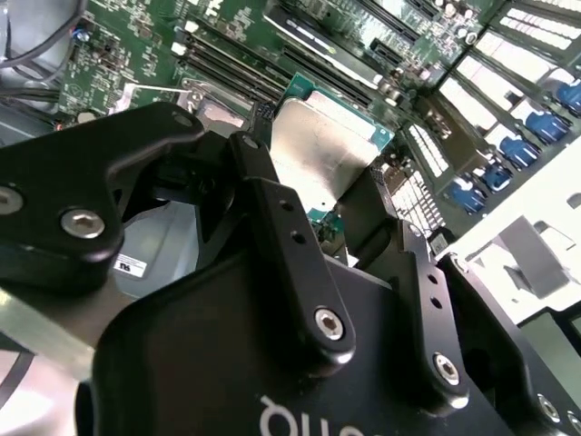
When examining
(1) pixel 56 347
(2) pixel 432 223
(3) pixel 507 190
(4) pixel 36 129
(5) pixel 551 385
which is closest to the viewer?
(1) pixel 56 347

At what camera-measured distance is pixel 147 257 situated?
318 mm

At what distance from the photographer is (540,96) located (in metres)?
0.215

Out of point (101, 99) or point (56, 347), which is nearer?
point (56, 347)

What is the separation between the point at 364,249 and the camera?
140 millimetres

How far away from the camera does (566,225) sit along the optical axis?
42.5 centimetres

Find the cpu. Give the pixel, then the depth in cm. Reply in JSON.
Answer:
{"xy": [322, 150], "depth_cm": 14.9}

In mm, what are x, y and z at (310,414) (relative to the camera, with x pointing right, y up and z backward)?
(4, -33, -60)

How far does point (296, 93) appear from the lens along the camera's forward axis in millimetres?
136

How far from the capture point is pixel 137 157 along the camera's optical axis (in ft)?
0.282

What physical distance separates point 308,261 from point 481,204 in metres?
0.202

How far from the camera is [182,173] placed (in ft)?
0.343

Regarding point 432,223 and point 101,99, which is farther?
point 101,99

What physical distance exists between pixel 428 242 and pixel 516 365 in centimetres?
16.5

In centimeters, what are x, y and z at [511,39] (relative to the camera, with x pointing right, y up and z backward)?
(16.0, 12.7, -25.5)

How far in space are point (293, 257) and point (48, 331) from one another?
0.151 ft

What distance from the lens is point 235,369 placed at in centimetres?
6.0

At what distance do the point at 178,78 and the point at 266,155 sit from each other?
0.800ft
